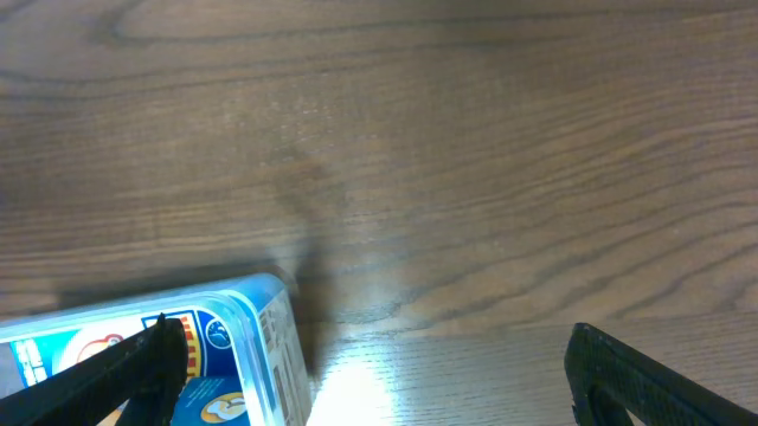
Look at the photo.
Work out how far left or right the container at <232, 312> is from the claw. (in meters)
0.070 left
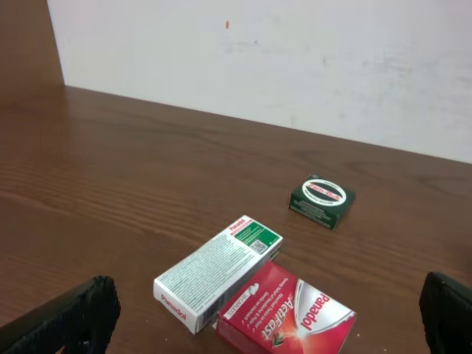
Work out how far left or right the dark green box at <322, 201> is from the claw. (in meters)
0.072 right
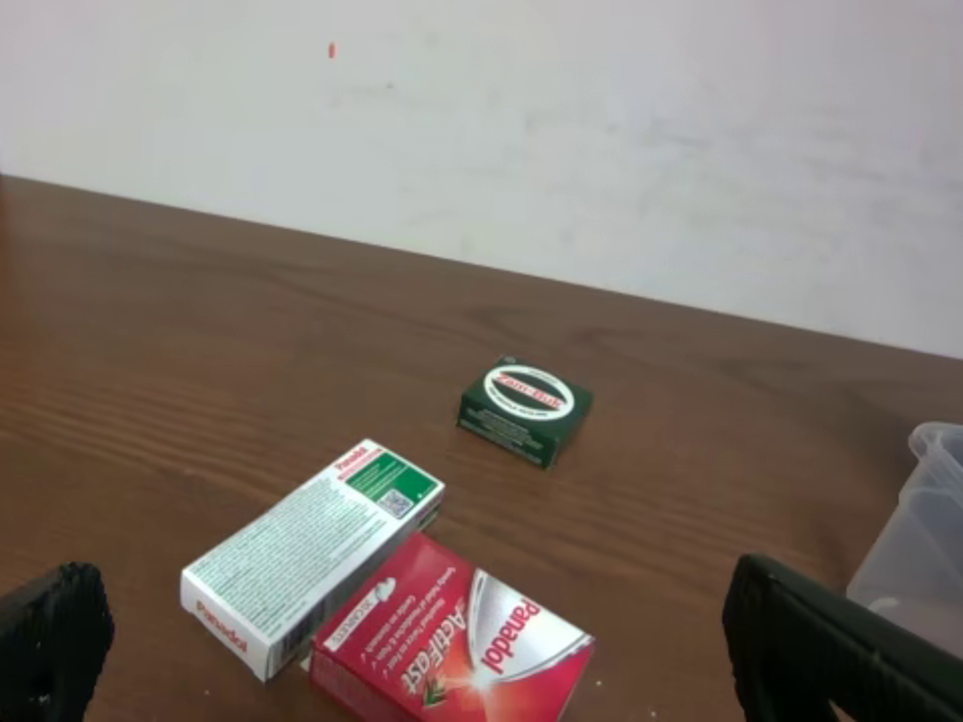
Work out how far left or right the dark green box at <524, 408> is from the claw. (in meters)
0.072 right
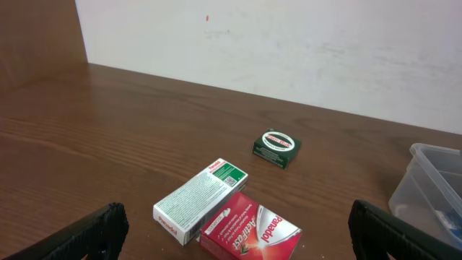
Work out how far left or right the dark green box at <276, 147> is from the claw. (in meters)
0.072 right
